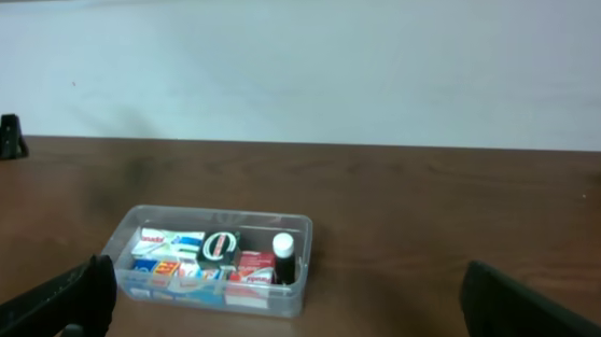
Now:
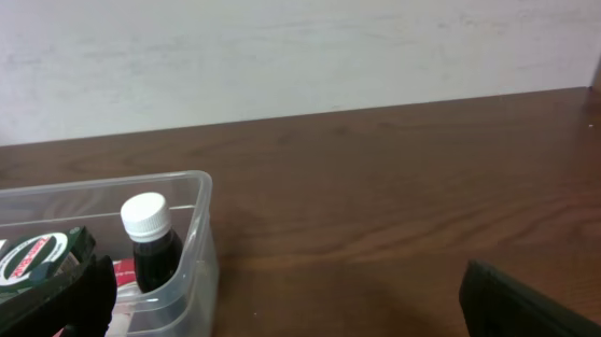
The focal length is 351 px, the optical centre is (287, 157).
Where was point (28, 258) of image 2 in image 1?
[218, 246]
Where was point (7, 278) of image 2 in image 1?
[211, 255]
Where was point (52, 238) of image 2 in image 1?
[227, 236]
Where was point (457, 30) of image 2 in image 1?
[499, 102]
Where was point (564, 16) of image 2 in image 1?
[595, 101]
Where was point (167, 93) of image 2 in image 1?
[273, 120]
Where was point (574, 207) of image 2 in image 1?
[531, 263]
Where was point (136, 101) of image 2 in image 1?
[251, 123]
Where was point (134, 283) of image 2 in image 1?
[269, 268]
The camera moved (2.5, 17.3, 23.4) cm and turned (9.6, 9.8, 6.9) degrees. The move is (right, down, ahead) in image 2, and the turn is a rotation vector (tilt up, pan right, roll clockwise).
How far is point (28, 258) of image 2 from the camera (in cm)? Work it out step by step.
Match in image 1: (218, 246)
Lens distortion: small
Without the rotation = (218, 246) rotated by (-9.6, -9.8, -6.9) degrees = (163, 331)
Parallax in x = 163 - 28 = 135 px
Pixels from centre = 163 - 287 = -124 px
Depth = (focal length * move right - pixels from centre * move ahead) / parallax = (351 * 2.5 - (-124) * 23.4) / 135 = (877.5 - (-2901.6)) / 135 = 3779.1 / 135 = 28.0 cm
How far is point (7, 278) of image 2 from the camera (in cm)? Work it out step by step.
Match in image 1: (211, 255)
Lens distortion: small
Without the rotation = (211, 255) rotated by (-9.6, -9.8, -6.9) degrees = (155, 343)
Parallax in x = 155 - 7 = 148 px
Pixels from centre = 155 - 287 = -132 px
Depth = (focal length * move right - pixels from centre * move ahead) / parallax = (351 * 2.5 - (-132) * 23.4) / 148 = (877.5 - (-3088.8)) / 148 = 3966.3 / 148 = 26.8 cm
